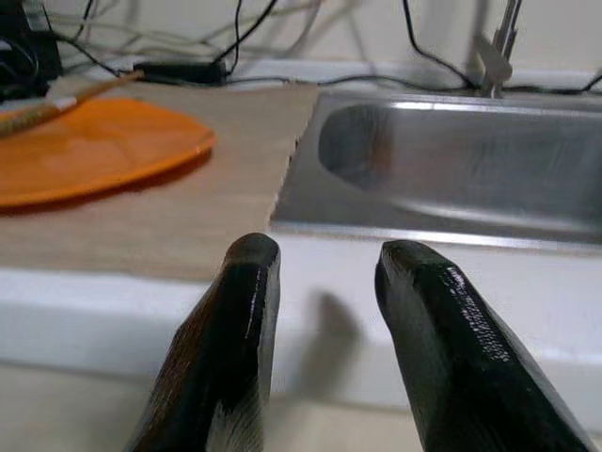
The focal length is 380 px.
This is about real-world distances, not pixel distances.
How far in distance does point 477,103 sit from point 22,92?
0.611 meters

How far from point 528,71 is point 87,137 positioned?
2.033 ft

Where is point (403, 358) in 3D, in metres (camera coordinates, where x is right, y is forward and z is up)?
(0.024, 0.087, -0.031)

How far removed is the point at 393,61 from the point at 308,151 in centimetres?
38.4

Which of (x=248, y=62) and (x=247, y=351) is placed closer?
(x=247, y=351)

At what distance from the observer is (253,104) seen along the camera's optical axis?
0.449 meters

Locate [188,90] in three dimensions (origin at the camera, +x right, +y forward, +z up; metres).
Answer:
(-0.152, 0.513, 0.179)

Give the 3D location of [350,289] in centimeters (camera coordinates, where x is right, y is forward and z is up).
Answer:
(2.0, 15.0, -2.7)

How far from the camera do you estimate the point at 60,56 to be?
2.061 ft

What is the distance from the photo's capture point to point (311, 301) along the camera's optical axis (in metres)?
0.144

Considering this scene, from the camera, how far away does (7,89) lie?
477 mm

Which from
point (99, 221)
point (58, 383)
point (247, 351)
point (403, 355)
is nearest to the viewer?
point (247, 351)

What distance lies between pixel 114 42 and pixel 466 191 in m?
0.620

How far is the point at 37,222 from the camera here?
0.607 ft

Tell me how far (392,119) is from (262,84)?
0.213 meters

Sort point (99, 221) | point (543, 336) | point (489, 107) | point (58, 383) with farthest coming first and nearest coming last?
point (489, 107) → point (99, 221) → point (58, 383) → point (543, 336)

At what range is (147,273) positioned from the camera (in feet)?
0.495

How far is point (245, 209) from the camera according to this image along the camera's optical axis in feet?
0.660

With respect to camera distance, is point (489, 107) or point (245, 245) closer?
point (245, 245)

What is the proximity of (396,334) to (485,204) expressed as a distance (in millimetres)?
548

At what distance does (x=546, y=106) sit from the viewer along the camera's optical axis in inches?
20.26

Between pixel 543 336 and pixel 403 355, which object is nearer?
pixel 403 355

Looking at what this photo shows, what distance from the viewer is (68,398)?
0.175m
